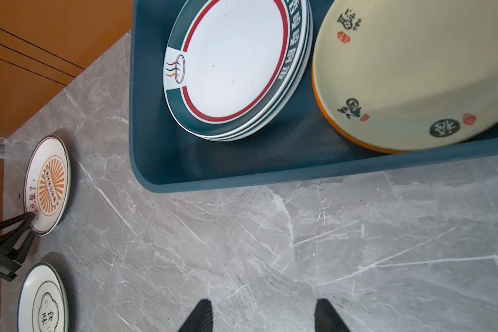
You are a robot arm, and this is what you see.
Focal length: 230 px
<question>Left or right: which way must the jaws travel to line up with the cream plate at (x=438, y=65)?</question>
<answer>right</answer>
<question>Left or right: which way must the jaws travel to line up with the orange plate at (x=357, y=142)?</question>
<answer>right</answer>
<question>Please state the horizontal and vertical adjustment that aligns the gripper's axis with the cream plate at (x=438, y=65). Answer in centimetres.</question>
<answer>right by 14 centimetres, up by 8 centimetres</answer>
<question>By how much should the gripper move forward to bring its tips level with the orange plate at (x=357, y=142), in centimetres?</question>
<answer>12 centimetres</answer>
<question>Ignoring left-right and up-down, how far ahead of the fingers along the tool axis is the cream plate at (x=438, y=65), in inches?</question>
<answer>5 inches</answer>
